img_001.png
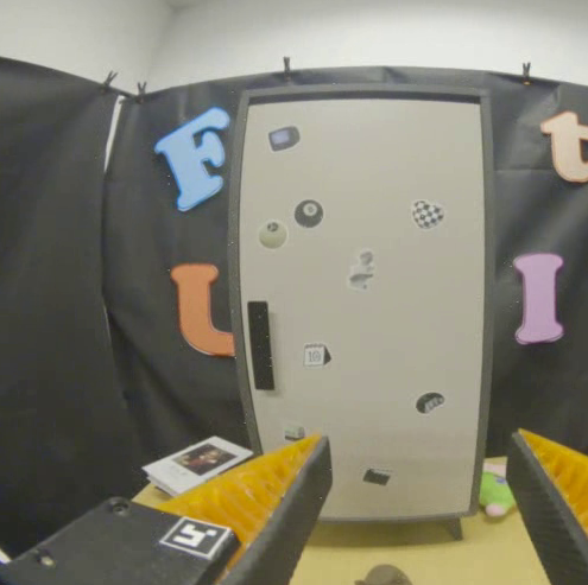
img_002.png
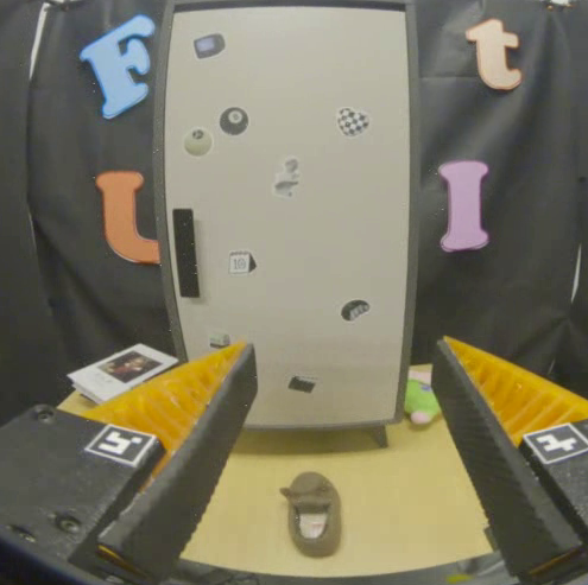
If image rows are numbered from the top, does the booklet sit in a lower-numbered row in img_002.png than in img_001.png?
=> Yes
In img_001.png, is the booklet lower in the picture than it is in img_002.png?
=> Yes
